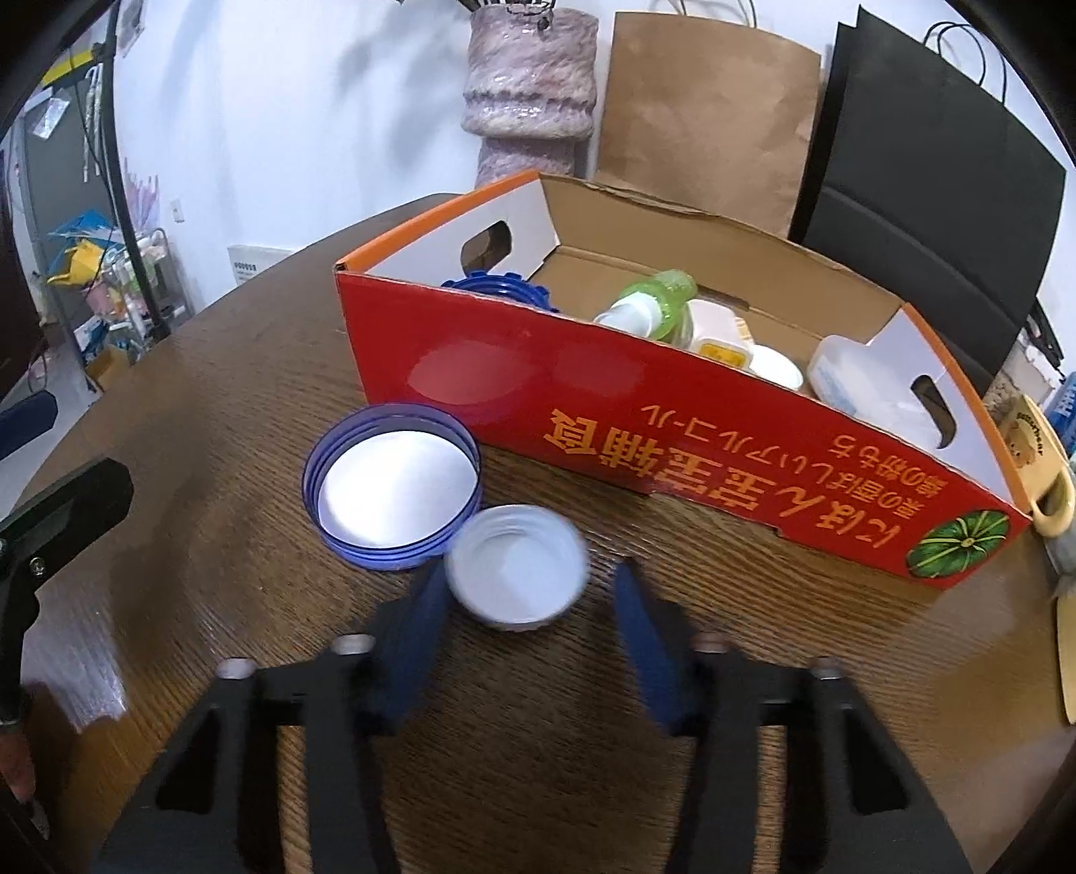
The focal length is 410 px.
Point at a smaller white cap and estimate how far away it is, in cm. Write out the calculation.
Location: (517, 565)
Opposite edges: (464, 523), (570, 606)
Span in pixels = √((570 − 464)² + (606 − 523)²) = 135 px
True span ≈ 4.0 cm
Distance from the camera = focal length × true span / span in pixels = 410 × 4.0 / 135 = 12.1 cm
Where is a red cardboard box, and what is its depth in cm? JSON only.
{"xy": [562, 390], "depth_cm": 13.0}
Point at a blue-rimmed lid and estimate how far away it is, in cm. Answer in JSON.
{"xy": [390, 483], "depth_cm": 15.0}
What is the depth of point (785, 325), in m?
0.28
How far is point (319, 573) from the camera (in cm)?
12.6
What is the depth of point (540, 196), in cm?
26.9
